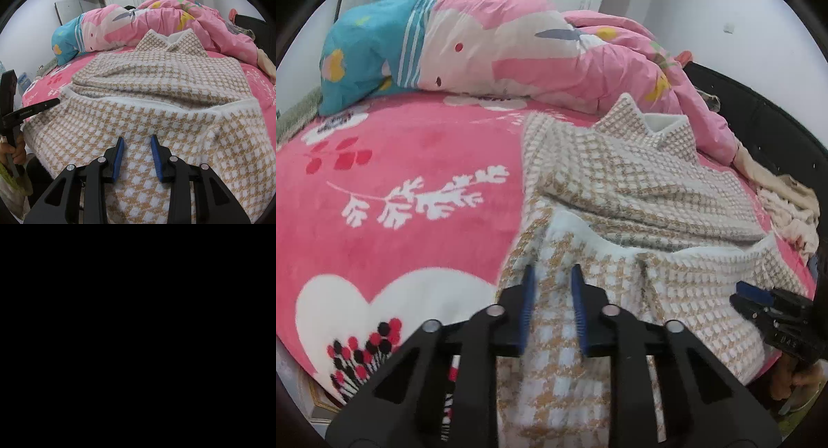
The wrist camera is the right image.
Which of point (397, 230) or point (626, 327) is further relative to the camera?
point (397, 230)

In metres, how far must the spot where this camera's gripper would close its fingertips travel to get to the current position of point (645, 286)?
0.068

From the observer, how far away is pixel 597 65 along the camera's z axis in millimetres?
352

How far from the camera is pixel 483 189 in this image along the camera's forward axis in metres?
0.196

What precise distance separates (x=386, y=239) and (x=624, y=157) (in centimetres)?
25.0

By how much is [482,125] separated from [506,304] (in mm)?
299

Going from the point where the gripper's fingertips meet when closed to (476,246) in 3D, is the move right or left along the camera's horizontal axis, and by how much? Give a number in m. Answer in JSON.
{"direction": "left", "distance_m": 0.058}

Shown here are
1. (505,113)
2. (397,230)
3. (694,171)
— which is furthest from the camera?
(505,113)

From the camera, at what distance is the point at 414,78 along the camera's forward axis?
32.9 centimetres

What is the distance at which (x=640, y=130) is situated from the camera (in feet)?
1.148

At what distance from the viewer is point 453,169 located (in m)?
0.207

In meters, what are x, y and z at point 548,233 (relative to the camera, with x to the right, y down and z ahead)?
(-0.004, 0.009, 0.135)

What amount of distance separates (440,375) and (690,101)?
2.140 ft

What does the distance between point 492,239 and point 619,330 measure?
0.122m

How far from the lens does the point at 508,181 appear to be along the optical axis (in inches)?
8.34

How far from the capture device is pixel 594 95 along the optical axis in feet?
1.345

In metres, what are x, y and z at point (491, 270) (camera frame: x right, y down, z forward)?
(-0.044, 0.036, 0.142)

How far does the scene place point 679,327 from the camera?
0.063 metres

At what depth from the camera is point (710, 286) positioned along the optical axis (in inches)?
5.59

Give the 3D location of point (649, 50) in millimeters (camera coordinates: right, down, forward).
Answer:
(248, -441, 379)

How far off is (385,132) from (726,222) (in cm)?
51.4

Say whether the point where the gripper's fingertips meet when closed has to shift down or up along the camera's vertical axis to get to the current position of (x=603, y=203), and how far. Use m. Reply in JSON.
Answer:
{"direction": "up", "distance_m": 0.049}

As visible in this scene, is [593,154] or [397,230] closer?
[397,230]

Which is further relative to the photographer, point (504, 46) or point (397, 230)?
point (504, 46)

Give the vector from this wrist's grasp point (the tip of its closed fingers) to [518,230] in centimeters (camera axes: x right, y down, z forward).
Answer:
(-2.8, -2.6, 4.2)

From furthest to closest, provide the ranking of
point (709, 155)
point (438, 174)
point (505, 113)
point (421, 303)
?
point (709, 155) > point (505, 113) > point (438, 174) > point (421, 303)

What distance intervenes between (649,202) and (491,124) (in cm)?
26.7
